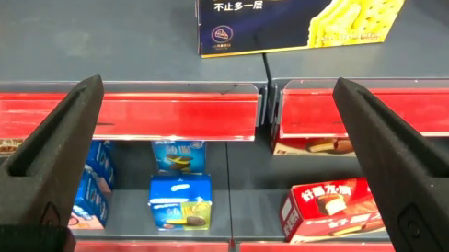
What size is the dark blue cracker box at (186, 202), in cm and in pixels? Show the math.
Actual span ≈ 9.3 cm
Edges: (149, 202), (211, 202)
Span in pixels = 211 - 149 = 62 px
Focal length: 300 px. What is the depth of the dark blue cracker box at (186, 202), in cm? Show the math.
Distance = focal length · actual span / span in pixels = 300 · 9.3 / 62 = 45.0 cm
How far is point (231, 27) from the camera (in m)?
0.235
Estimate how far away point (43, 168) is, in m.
0.078
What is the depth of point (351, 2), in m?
0.228
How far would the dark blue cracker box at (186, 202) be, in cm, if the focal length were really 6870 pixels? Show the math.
Distance = focal length · actual span / span in pixels = 6870 · 9.3 / 62 = 1030.5 cm
